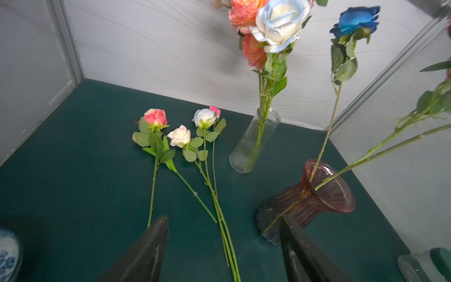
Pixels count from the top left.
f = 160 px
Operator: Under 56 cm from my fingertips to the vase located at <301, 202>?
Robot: yep
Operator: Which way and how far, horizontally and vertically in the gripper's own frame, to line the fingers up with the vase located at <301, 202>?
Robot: 14.6 cm to the right, 14.5 cm down
